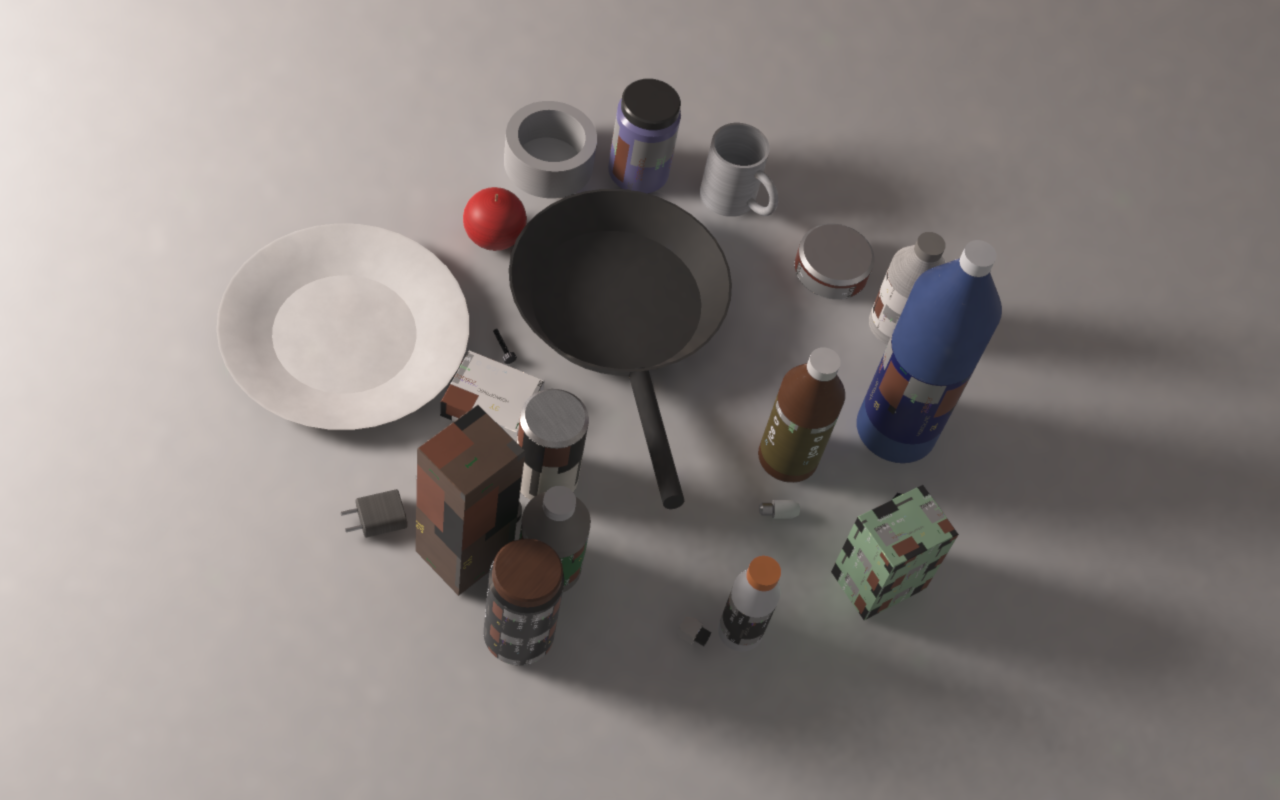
For the bottle seen at (559, 528) and pixel (654, 158), whose distance to the camera is larger?
pixel (654, 158)
What's the straight distance from the bottle seen at (559, 528) over to the jar seen at (644, 135), in feet?
1.6
Depth estimate for the can seen at (834, 261), please. (Unit: feet)
6.2
Compute the depth of the jar seen at (644, 135) in camera coordinates. (Unit: feet)
6.1
depth of pixel (549, 301)
(Unit: feet)
6.1
What is the distance between the camera and the plate seen at (342, 326), in feet?
5.9
